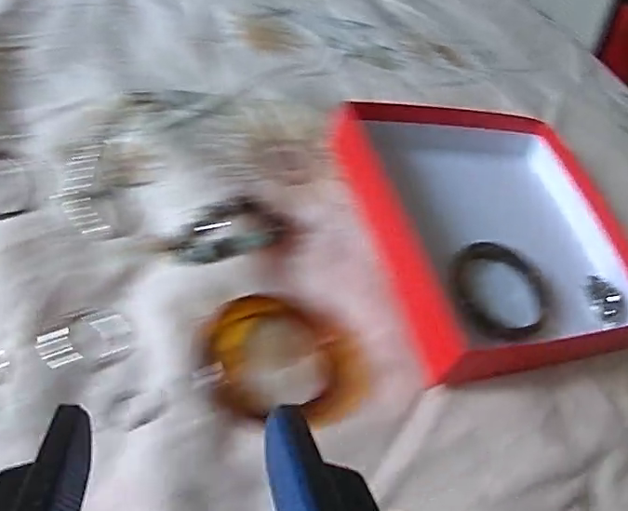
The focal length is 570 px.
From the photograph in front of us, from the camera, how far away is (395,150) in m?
0.440

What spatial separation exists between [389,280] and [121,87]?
26.9 centimetres

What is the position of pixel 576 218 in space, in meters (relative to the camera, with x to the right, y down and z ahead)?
(0.221, -0.031, 0.441)

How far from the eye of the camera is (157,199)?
0.360 metres

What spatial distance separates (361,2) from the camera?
25.97 inches

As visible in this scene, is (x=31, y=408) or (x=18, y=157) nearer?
(x=31, y=408)

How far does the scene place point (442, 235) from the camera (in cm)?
39.6

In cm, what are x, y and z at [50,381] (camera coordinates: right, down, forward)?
(-13.2, 6.5, 26.4)

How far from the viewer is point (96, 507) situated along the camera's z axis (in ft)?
0.754

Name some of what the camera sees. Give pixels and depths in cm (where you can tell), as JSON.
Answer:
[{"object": "red box", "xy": [402, 249], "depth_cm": 32.2}, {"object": "amber bangle", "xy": [286, 356]}, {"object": "dark beaded bracelet", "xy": [234, 235]}, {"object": "dark bangle", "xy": [501, 289]}]

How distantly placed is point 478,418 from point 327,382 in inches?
3.54

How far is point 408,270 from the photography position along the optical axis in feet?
1.035

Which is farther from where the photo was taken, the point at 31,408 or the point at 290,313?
the point at 290,313

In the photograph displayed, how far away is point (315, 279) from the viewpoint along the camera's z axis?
1.140 ft

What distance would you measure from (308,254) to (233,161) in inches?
3.64

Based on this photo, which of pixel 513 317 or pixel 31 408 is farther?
pixel 513 317

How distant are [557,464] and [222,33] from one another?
1.542 feet

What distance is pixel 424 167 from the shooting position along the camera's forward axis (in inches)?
17.26
